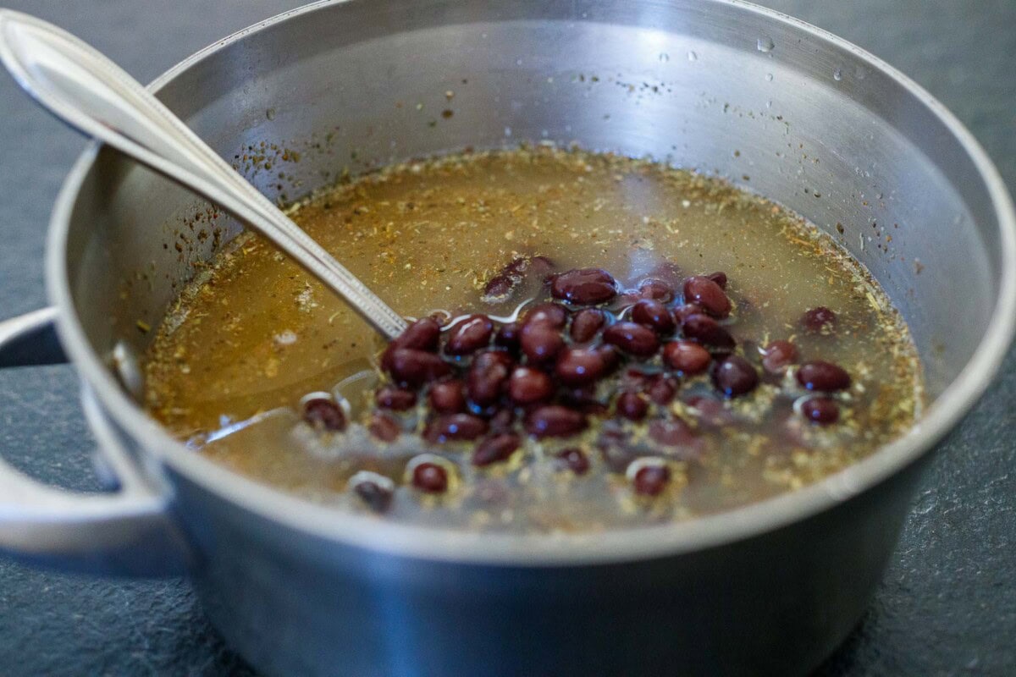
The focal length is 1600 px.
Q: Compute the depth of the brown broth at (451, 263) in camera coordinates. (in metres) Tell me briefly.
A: The brown broth at (451, 263) sits 0.352 metres from the camera.
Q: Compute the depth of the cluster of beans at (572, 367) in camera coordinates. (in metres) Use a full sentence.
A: The cluster of beans at (572, 367) sits 0.303 metres from the camera.
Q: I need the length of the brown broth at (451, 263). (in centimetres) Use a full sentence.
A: In real life, the brown broth at (451, 263) is about 15.9 centimetres long.
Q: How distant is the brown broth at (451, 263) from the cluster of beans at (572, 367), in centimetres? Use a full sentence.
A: Between the cluster of beans at (572, 367) and the brown broth at (451, 263), the distance is 5.9 centimetres.
